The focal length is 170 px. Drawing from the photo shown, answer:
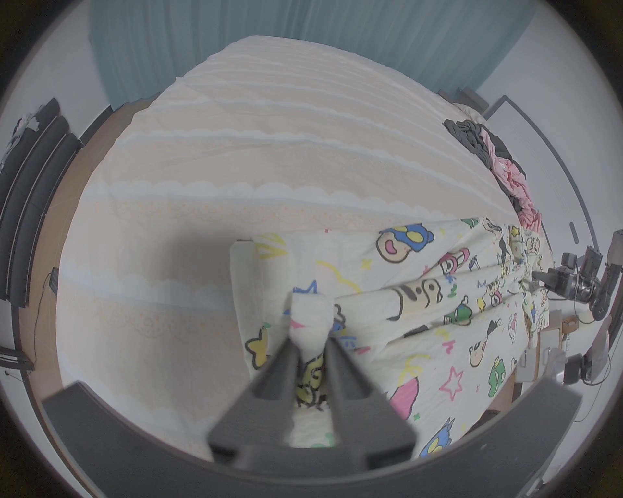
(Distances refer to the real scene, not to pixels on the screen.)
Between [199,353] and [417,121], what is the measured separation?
1.563 feet

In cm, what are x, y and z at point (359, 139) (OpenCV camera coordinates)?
(5.6, -12.6, 16.8)

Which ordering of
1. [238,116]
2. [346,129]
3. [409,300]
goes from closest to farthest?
[409,300]
[238,116]
[346,129]

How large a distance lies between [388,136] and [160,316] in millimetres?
298

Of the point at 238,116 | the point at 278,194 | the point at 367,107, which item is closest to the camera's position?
the point at 278,194

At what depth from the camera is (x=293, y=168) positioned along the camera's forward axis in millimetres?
128

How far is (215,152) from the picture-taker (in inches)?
4.82

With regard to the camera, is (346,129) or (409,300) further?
(346,129)

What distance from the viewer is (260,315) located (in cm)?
7.6

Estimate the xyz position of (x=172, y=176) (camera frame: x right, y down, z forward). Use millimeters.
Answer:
(-111, -58, 106)

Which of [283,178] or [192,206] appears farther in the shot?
[283,178]

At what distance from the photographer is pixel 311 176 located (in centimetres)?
12.9

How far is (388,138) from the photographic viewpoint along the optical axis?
0.189 meters

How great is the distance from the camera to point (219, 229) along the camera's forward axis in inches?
3.95

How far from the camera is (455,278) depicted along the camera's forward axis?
0.098 m

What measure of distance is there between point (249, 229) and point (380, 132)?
0.217 meters

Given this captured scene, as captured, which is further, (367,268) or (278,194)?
(278,194)

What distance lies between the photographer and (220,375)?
0.070 m

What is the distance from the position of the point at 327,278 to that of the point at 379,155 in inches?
6.15

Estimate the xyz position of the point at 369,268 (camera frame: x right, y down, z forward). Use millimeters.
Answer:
(34, 12, 95)

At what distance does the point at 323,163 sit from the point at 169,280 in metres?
0.145

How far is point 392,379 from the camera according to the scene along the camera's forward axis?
0.225 feet

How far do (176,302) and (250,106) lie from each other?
8.53 inches
